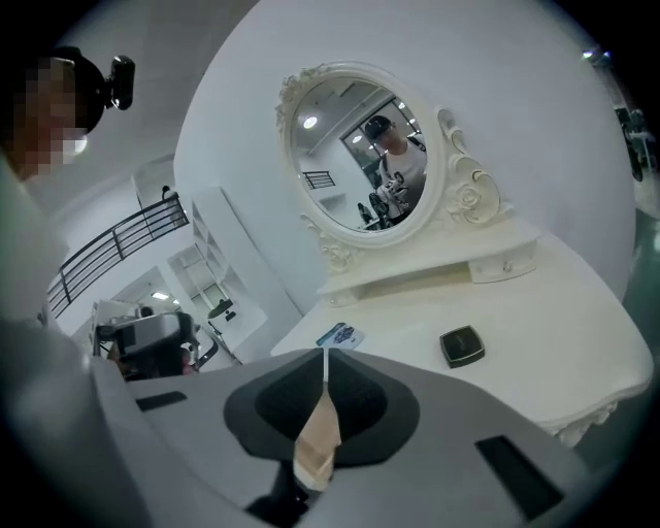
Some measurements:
Depth-wise, which is further back, the spot at pixel 264,166 or the spot at pixel 459,267?
Options: the spot at pixel 459,267 | the spot at pixel 264,166
=> the spot at pixel 264,166
Depth to the spot at pixel 392,279, please.
Options: 21.2 cm | 86.8 cm | 54.3 cm | 33.9 cm
=> 54.3 cm
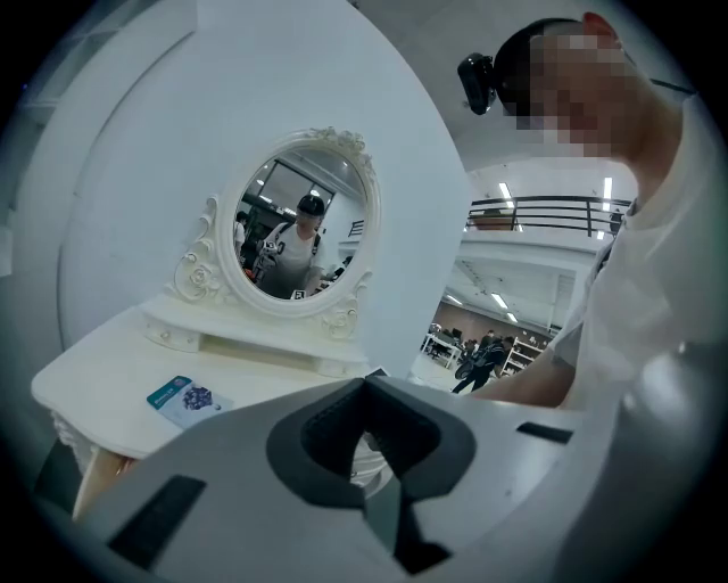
Depth-wise, which is further back, the spot at pixel 441,272 or the spot at pixel 505,255?
Options: the spot at pixel 441,272 | the spot at pixel 505,255
=> the spot at pixel 505,255
Depth to the spot at pixel 497,206, please.
Options: 275.4 cm | 130.0 cm
=> 275.4 cm
